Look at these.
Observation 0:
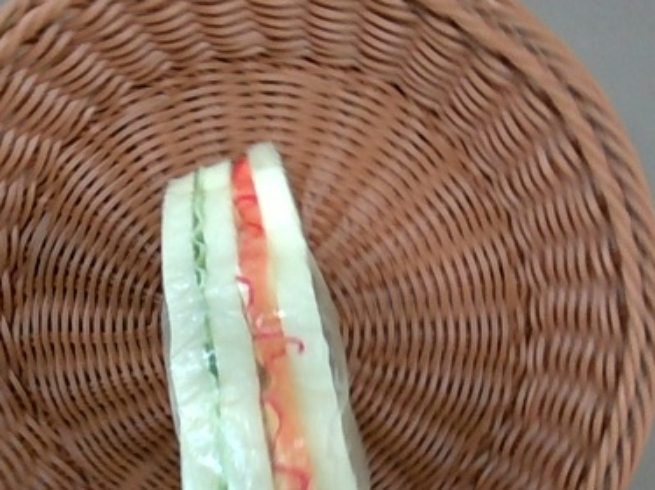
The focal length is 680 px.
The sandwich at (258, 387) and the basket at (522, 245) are 0.14 metres apart.
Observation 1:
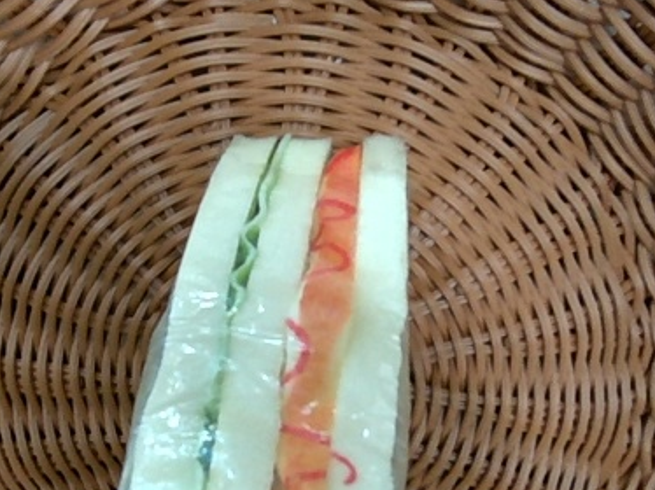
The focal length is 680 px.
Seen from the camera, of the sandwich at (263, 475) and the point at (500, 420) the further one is the point at (500, 420).
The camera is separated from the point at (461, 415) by 0.21 metres.
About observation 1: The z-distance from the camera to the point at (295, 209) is 0.16 metres.
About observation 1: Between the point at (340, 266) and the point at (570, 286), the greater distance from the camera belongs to the point at (570, 286).
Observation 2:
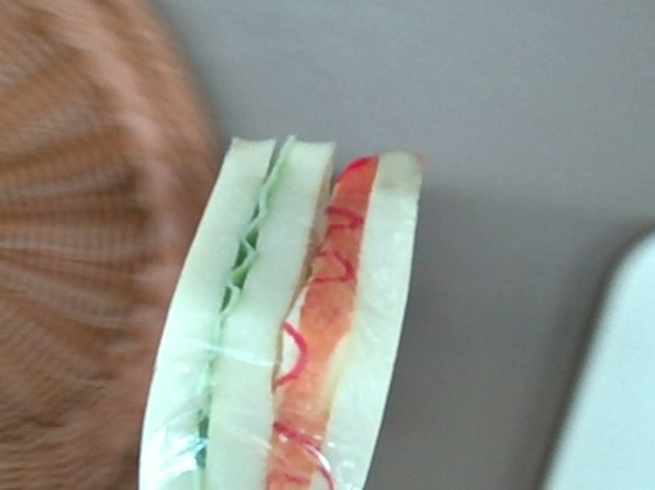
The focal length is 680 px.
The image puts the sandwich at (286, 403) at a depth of 0.12 metres.
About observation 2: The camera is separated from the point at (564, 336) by 0.31 metres.
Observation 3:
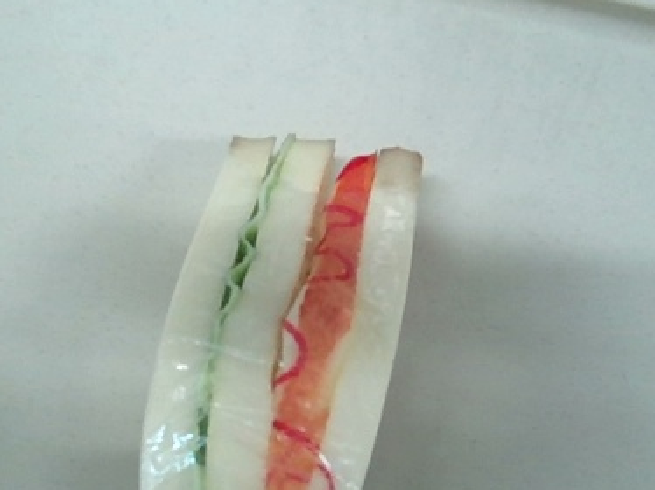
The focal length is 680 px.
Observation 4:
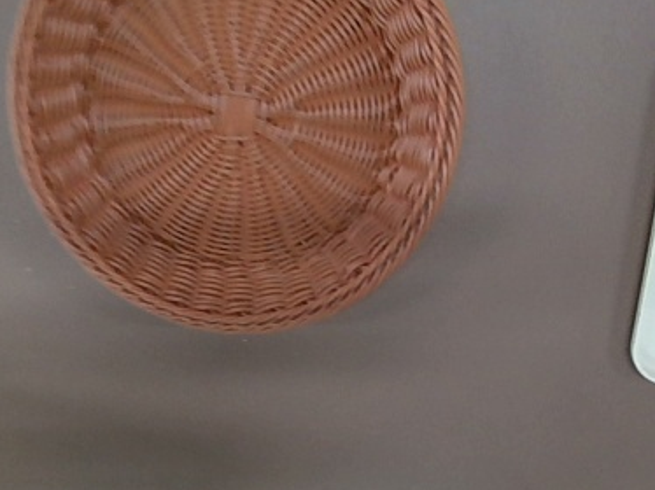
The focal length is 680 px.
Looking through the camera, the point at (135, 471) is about 0.57 metres away.
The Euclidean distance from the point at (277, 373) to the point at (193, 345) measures 0.07 metres.
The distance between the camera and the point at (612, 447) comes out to 0.57 metres.
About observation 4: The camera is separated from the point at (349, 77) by 0.48 metres.
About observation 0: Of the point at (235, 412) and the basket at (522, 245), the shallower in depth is the point at (235, 412).
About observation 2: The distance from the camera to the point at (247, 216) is 0.15 metres.
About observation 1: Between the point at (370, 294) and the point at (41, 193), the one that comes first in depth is the point at (370, 294).
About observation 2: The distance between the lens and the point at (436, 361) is 0.31 metres.
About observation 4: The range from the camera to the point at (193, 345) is 0.54 metres.
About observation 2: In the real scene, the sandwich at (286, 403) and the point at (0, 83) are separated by 0.21 metres, point to point.
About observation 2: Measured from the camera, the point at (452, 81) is 0.28 metres away.
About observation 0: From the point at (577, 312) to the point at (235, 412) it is 0.15 metres.
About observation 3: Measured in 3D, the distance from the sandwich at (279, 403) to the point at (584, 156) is 0.13 metres.
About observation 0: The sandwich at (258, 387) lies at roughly 0.20 metres from the camera.
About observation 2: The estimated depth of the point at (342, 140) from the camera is 0.29 metres.
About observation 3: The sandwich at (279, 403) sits 0.12 metres from the camera.
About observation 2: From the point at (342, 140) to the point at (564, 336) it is 0.13 metres.
